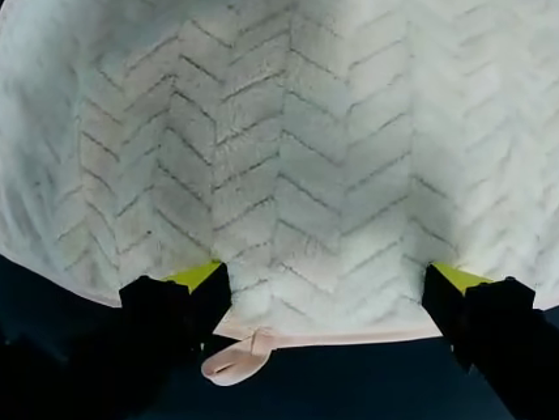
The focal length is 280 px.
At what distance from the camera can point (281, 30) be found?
9.8 cm

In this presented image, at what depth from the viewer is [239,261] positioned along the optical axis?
0.361ft

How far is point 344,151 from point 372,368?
0.099 meters

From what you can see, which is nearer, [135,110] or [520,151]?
[520,151]

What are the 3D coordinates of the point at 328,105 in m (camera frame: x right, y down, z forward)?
(0.018, -0.040, 0.099)

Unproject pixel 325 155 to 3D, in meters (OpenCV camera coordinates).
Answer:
(0.017, -0.021, 0.101)

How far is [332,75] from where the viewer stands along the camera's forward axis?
3.83 inches

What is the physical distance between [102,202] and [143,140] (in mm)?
42

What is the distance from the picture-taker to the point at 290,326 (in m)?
0.110

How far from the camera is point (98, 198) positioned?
12.3 cm

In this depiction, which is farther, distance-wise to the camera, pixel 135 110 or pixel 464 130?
pixel 135 110

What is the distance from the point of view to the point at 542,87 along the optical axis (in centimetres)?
7.9

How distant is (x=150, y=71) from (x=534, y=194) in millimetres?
192

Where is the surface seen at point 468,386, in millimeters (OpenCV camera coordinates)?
(95, 104, 102)

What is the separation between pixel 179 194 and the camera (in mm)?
112

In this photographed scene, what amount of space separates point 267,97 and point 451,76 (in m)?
0.079

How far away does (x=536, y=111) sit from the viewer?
0.082m

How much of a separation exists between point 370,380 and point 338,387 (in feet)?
0.051

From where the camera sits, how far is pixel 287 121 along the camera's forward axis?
10.2cm

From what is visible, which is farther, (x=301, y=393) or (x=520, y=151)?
(x=301, y=393)
